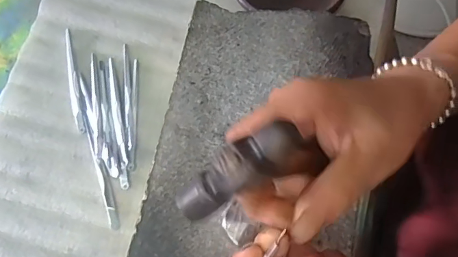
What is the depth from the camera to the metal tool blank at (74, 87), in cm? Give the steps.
Edges: (66, 28), (79, 132)
Real size across the line of sight ≈ 9.5 cm
Apparent size = √((79 − 66)² + (132 − 28)²) = 105 px
Focal length ≈ 410 px
Depth = focal length × real size / apparent size = 410 × 9.5 / 105 = 37.1 cm
